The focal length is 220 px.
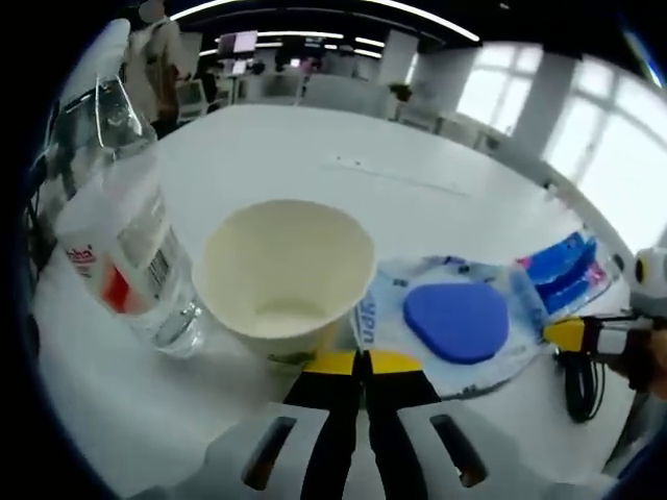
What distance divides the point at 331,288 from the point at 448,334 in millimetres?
93

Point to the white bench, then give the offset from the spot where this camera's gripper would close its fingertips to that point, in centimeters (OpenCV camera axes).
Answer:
(312, 156), offset (-7.0, -21.8, 21.8)

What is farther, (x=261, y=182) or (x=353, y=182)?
(x=353, y=182)

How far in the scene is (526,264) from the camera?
23.1cm

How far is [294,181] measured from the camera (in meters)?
0.27

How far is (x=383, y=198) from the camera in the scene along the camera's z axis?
28.8 centimetres

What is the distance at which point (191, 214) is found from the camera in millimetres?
192

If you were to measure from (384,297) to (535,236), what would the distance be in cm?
41.8

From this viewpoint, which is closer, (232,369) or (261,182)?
(232,369)

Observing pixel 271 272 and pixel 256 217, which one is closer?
pixel 256 217

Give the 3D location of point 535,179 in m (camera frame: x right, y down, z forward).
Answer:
(2.091, -0.893, 1.830)

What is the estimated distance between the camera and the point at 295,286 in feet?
0.45

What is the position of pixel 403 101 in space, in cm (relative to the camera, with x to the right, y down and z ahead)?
(64.5, -206.4, 238.0)

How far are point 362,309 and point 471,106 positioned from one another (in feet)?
13.92

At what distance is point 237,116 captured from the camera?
1.699 feet

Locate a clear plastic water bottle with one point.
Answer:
(125, 245)

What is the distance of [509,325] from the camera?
166mm

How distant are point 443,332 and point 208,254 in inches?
5.98

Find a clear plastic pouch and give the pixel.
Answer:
(459, 319)

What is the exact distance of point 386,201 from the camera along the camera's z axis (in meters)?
0.28
